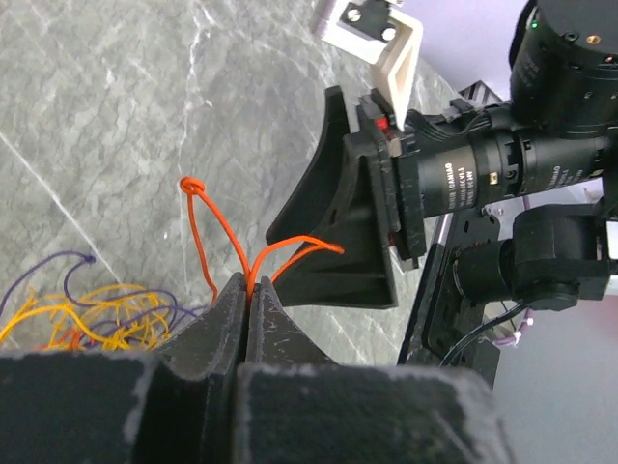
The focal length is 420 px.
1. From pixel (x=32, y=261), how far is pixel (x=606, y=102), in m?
0.333
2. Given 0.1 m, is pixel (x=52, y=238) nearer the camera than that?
no
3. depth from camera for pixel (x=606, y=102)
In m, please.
0.193
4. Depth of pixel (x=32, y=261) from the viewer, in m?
0.264
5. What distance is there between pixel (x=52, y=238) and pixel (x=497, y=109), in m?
0.290
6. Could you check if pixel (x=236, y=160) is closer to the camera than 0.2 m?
no
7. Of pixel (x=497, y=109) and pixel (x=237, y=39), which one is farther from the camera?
pixel (x=237, y=39)
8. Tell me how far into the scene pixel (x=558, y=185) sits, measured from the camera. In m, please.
0.242
